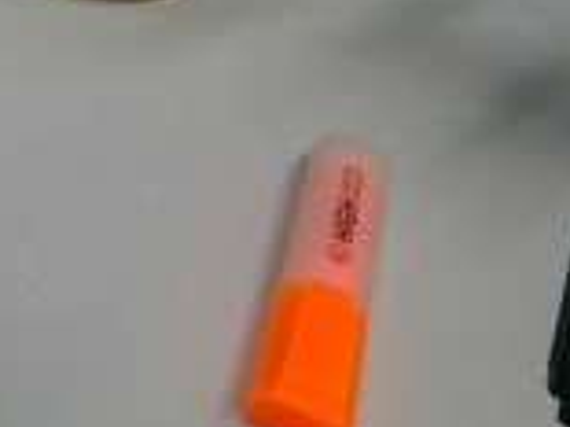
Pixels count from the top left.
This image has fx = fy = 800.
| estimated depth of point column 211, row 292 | 22 centimeters |
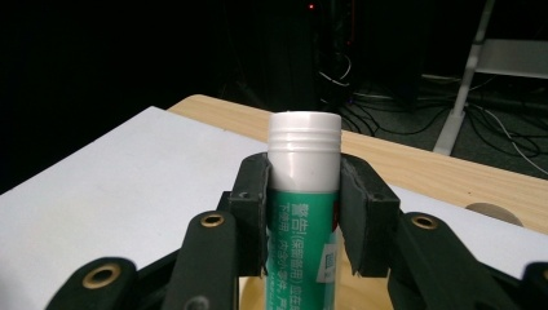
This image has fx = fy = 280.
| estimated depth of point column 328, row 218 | 9 centimeters |
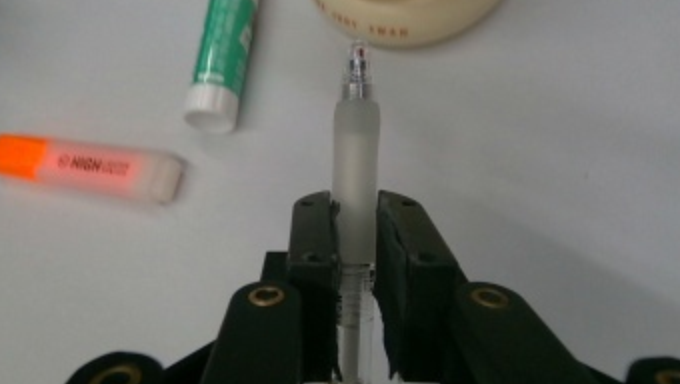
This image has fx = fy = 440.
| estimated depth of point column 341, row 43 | 22 centimeters |
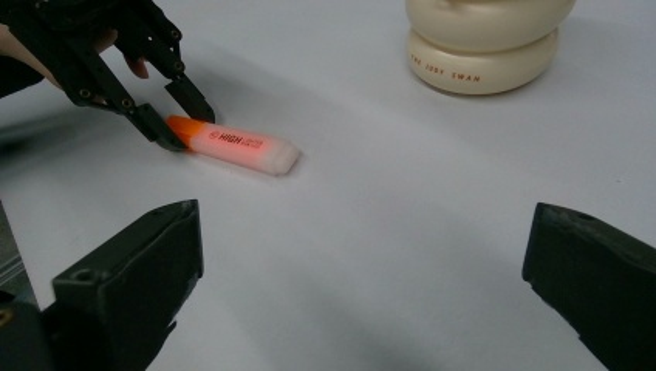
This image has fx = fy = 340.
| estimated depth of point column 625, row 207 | 16 centimeters |
